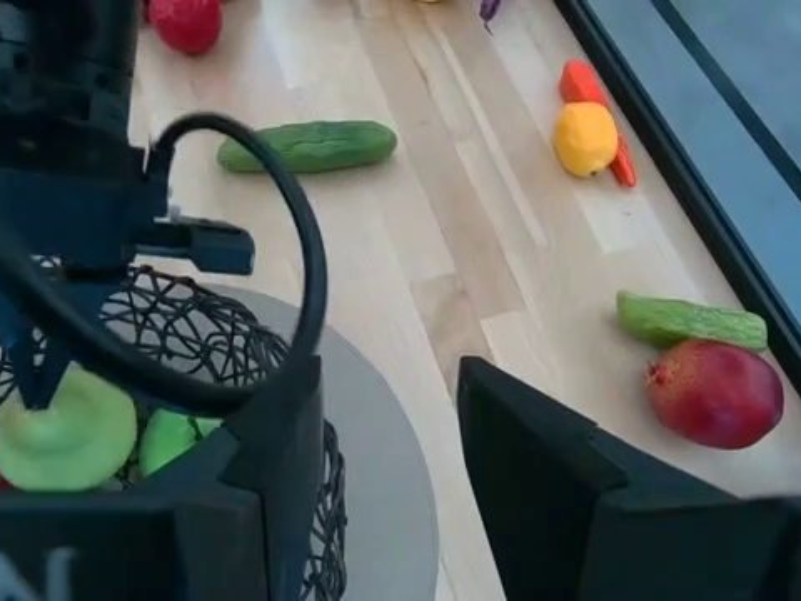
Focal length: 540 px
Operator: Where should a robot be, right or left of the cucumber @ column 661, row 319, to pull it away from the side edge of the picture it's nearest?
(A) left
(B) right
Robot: A
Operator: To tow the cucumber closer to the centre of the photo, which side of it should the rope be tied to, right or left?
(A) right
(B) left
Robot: B
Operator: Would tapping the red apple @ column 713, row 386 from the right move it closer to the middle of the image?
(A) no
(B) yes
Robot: B
